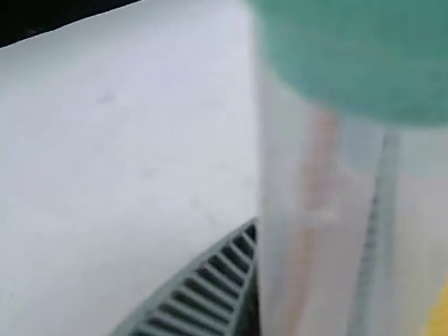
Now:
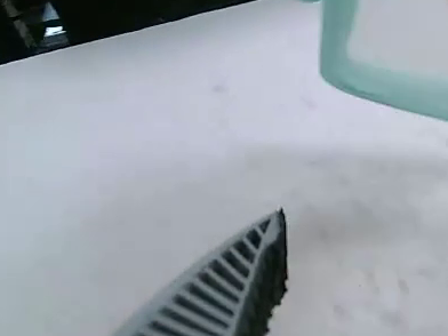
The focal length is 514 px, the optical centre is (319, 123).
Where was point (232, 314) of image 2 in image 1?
on the gripper
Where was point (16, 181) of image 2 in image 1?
out of view
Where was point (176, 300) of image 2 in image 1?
on the gripper
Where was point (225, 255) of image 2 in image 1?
on the gripper
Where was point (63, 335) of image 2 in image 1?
out of view
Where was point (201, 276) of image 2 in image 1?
on the gripper
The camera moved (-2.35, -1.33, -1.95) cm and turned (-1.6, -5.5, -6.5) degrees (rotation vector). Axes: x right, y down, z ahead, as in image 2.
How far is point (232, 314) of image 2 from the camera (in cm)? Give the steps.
Match in image 1: it moves with the camera, so can't triangulate
Depth ≈ 9.2 cm
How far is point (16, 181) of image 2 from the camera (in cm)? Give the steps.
Match in image 1: out of view, so can't triangulate
Depth ≈ 37.4 cm
